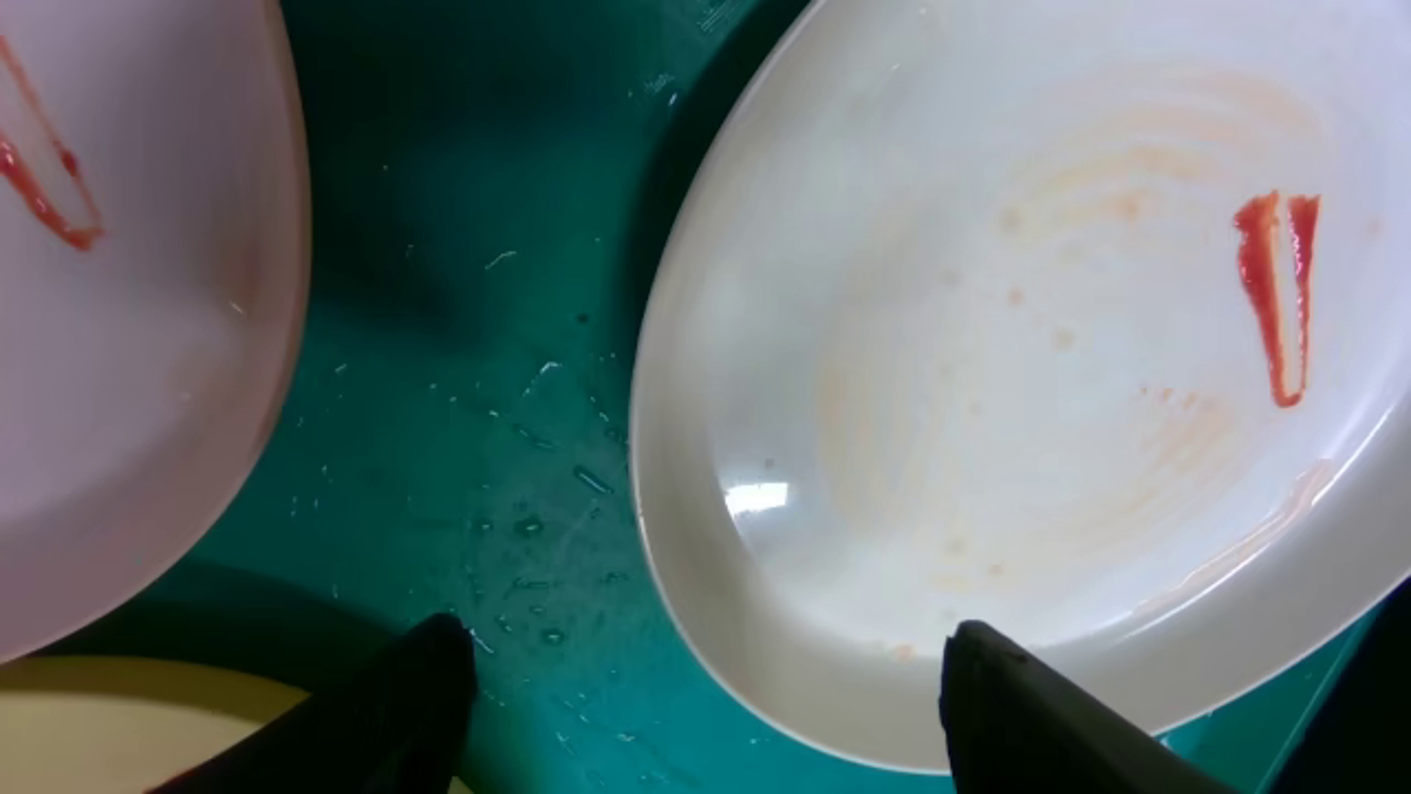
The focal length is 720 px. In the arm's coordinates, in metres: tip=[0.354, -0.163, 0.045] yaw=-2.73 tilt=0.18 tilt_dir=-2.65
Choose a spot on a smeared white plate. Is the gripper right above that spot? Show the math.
Smeared white plate: pixel (1015, 378)
Where the gripper would land: (668, 505)
Error right in the picture ≈ 0.071 m
Error up in the picture ≈ 0.016 m
Picture right, in the arm's axes = (cos(yaw), sin(yaw)) = (cos(-2.73), sin(-2.73)) = (-0.916, -0.400)
Picture up, in the arm's axes = (-sin(yaw), cos(yaw)) = (0.400, -0.916)
Move = error right × picture right + error up × picture up = 0.071 × (-0.916, -0.400) + 0.016 × (0.400, -0.916) = (-0.059, -0.043) m
New position = tip + move = (0.354, -0.163) + (-0.059, -0.043) = (0.295, -0.206) m
Length of the move = √((-0.059)² + (-0.043)²) = 0.073 m
Lined up (within 0.02 m)? 0.073 ≥ 0.02, so no
